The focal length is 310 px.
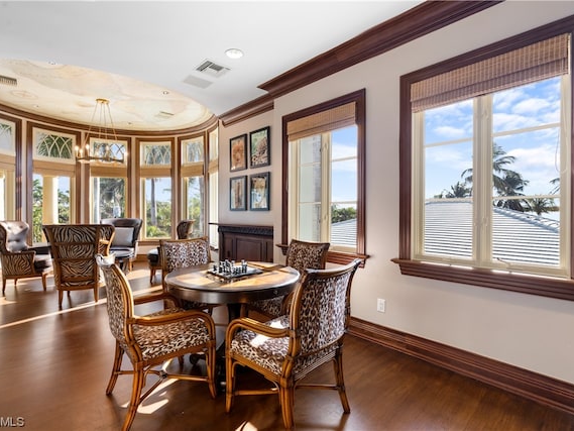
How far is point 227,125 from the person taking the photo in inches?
213

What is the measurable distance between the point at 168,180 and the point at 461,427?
24.8ft

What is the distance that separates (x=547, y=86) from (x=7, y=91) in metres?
7.38

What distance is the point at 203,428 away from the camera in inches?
70.4

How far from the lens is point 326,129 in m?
3.51

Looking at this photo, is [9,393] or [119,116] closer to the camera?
[9,393]

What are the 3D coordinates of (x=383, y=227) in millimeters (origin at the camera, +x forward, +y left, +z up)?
(3003, -916, -115)

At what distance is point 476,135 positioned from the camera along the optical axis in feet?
8.09

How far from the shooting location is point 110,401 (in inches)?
80.2

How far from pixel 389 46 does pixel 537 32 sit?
1.12 m

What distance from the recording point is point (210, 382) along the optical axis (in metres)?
2.05

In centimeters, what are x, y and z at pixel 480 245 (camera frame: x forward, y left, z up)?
(245, -149, -23)

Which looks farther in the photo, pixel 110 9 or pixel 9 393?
pixel 110 9

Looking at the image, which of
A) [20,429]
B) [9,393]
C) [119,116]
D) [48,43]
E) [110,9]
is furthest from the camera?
[119,116]

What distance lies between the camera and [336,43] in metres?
3.15

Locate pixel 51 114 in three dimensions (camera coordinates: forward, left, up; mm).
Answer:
(6616, 5029, 2157)

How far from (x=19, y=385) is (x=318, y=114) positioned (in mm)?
3557

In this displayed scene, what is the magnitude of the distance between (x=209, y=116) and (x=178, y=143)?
1.60 metres

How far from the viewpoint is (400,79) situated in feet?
9.36

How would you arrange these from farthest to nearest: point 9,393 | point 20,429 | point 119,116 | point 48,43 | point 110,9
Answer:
point 119,116
point 48,43
point 110,9
point 9,393
point 20,429

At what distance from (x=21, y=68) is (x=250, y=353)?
17.0 ft

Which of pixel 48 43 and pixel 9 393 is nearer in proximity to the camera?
pixel 9 393

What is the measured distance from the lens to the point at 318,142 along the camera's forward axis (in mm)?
3806
